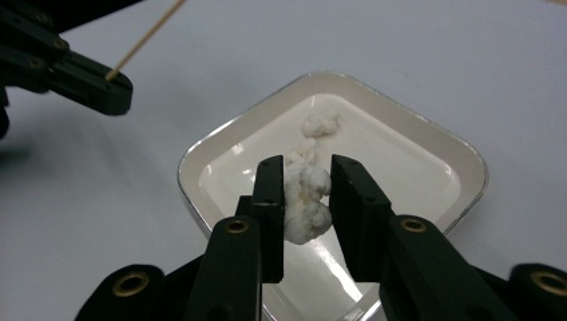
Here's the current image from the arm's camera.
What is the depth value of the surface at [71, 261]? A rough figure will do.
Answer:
Maybe 18 centimetres.
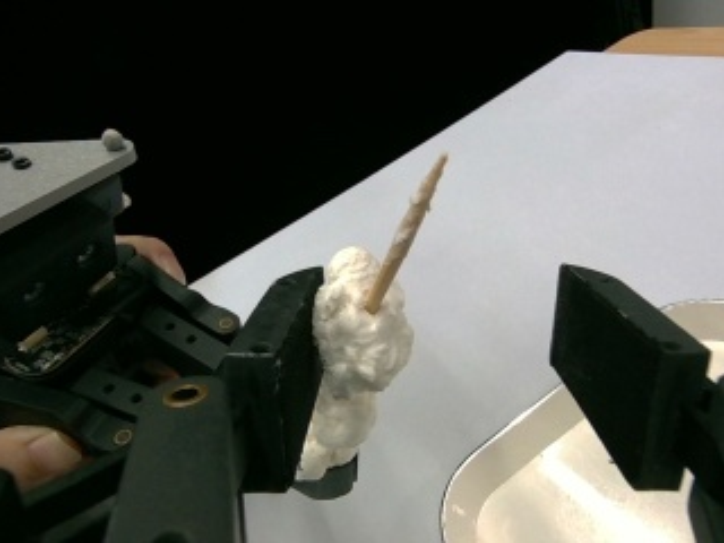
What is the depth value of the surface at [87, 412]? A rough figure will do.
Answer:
Maybe 16 centimetres.
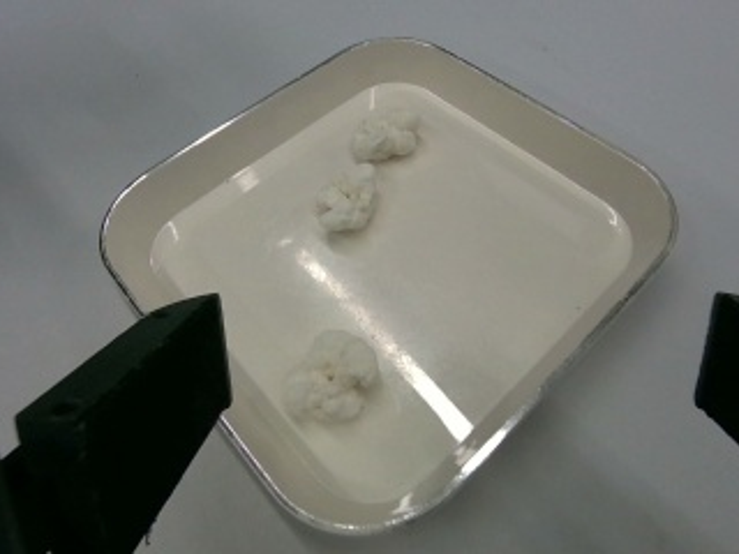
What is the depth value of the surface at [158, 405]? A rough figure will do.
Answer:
Maybe 7 centimetres.
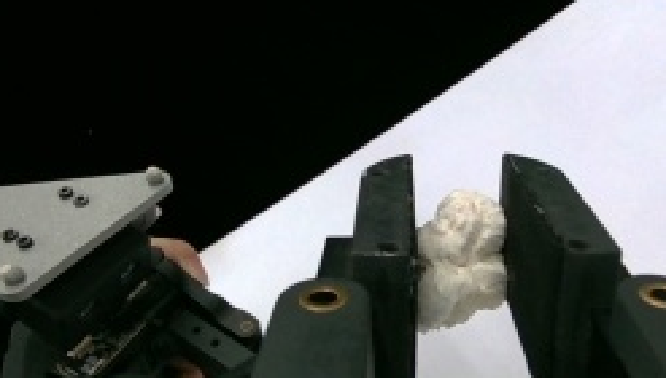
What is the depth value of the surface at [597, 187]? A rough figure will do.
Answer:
Maybe 33 centimetres.
